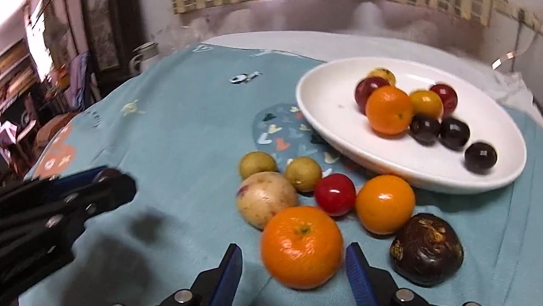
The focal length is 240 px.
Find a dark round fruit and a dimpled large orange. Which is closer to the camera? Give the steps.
Dark round fruit: pixel (455, 131), depth ~ 18.7 cm
Dimpled large orange: pixel (301, 242), depth ~ 11.6 cm
Compare the depths: 11.6 < 18.7
Answer: dimpled large orange
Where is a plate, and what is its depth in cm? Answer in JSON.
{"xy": [325, 90], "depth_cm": 26.8}
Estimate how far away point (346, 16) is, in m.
0.829
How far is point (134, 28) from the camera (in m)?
0.992
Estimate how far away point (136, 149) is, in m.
0.237
